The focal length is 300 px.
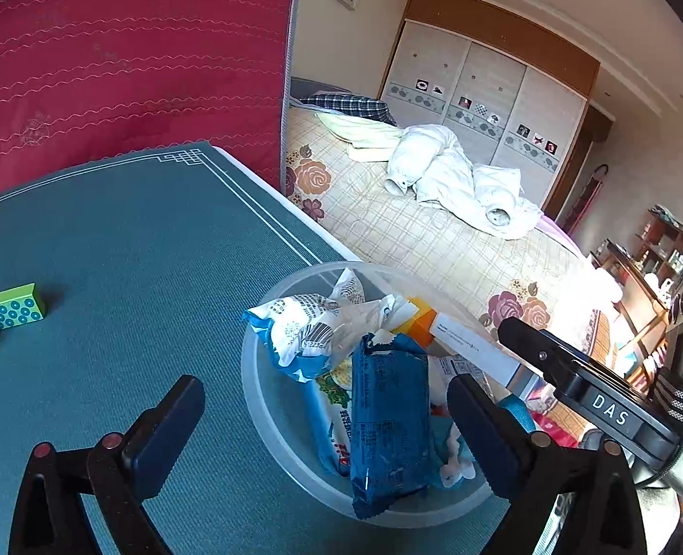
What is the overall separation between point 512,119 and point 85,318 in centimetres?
372.5

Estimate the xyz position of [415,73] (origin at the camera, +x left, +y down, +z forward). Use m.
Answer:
(-0.881, -2.372, 2.796)

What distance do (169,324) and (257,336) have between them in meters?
0.085

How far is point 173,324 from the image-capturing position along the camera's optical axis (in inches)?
8.02

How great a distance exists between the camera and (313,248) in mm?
336

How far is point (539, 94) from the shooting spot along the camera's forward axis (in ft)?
7.561

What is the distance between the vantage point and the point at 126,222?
27.0 cm

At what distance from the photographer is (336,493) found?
120 mm

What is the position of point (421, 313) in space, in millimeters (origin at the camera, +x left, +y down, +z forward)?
(-71, 31, 256)

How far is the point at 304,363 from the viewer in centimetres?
15.7

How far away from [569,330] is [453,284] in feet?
1.661

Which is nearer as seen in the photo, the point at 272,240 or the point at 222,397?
the point at 222,397

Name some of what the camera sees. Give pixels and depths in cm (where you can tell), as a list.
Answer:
- dark blue snack packet (391, 426): 13.7 cm
- green dotted block (13, 312)
- teal table (134, 260): 23.7 cm
- clear round plastic bowl (258, 400)

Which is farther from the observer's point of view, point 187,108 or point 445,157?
point 445,157

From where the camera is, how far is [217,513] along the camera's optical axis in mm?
116

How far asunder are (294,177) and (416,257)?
46.3 centimetres

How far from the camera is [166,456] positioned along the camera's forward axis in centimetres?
6.7

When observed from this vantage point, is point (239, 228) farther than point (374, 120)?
No
